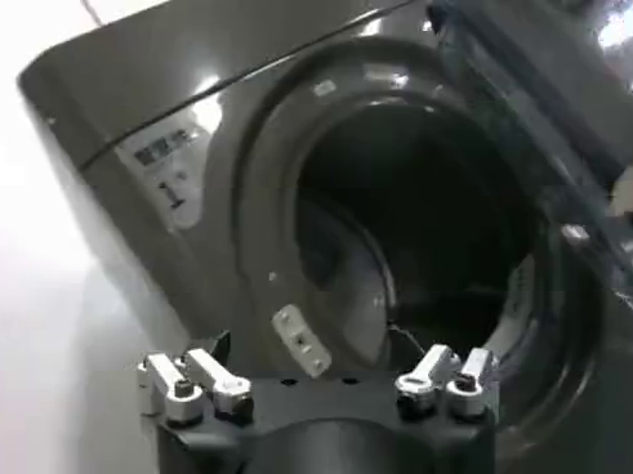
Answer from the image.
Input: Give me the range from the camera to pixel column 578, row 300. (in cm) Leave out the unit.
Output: 63.7
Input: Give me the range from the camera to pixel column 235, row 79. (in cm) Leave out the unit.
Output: 51.6
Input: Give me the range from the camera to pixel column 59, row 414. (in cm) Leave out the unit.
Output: 92.4
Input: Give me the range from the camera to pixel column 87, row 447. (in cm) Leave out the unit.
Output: 92.4
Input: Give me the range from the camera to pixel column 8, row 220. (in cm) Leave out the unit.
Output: 99.6
